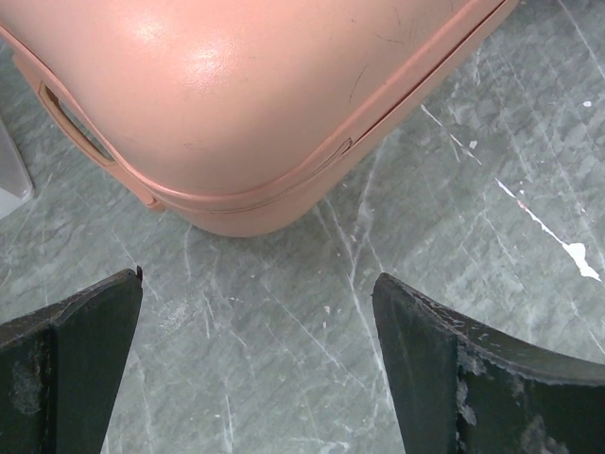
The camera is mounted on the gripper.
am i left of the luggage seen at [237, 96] No
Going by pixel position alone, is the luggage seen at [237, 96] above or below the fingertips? Above
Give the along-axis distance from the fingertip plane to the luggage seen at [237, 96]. 9.2 cm
